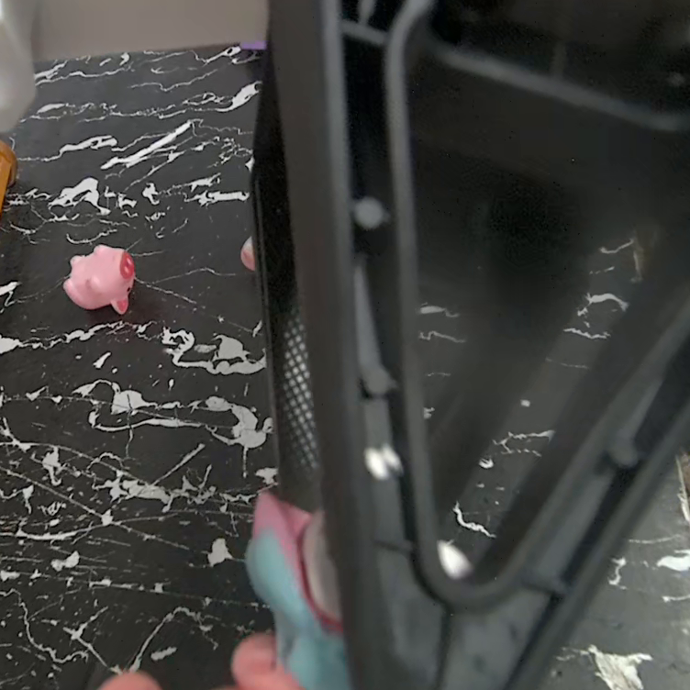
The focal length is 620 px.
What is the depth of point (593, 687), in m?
0.21
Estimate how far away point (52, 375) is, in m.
0.36
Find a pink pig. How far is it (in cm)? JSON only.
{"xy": [101, 276], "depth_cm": 35.8}
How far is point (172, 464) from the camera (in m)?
0.30
